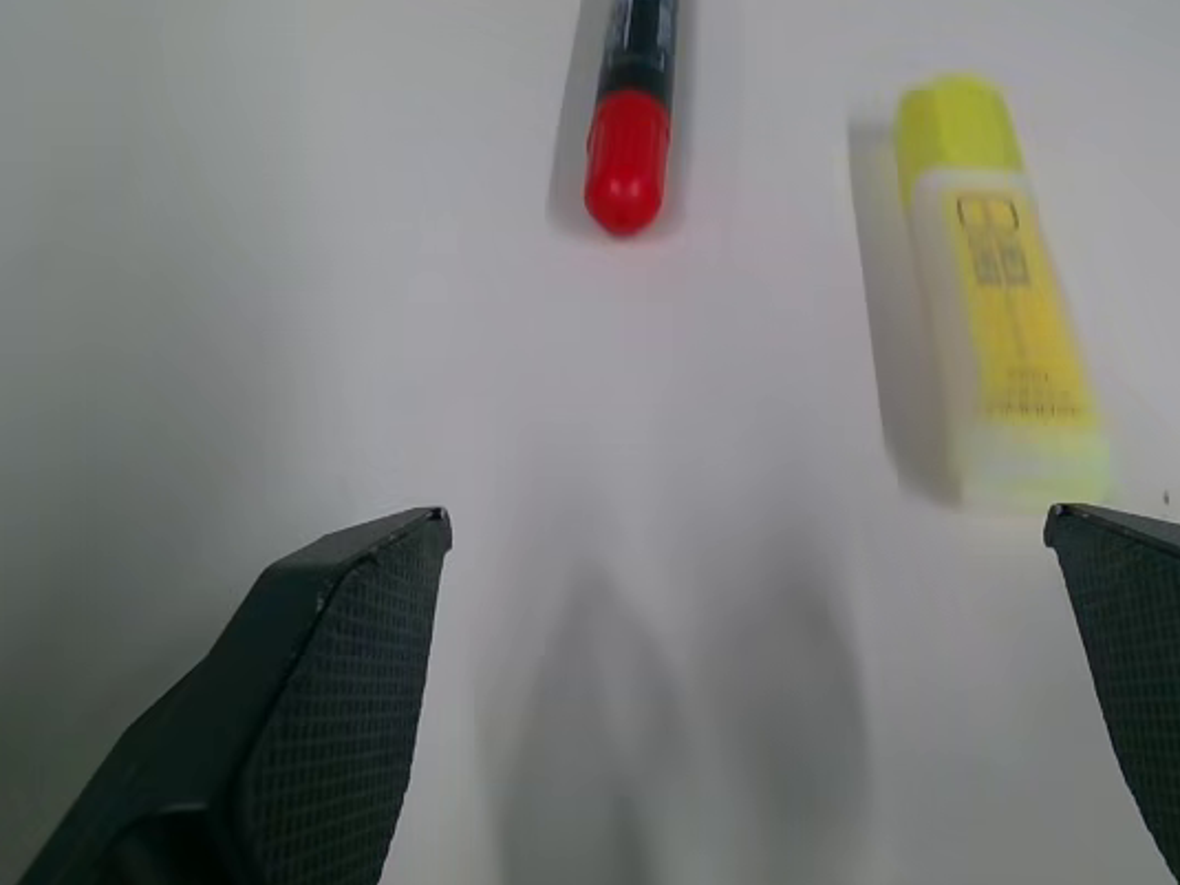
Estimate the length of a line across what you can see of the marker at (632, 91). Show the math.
Actual size: about 1.7 cm
Opposite edges: (597, 89), (672, 94)
Size in pixels = sqrt((672 - 597)^2 + (94 - 89)^2) = 75 px
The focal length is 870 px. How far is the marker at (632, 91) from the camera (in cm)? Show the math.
Distance from the camera = focal length * actual size / size in pixels = 870 * 1.7 / 75 = 19.7 cm
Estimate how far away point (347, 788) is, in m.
0.071
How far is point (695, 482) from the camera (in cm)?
16.4
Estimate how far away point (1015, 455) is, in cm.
15.0
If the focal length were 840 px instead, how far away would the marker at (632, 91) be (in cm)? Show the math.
Distance from the camera = focal length * actual size / size in pixels = 840 * 1.7 / 75 = 19.0 cm
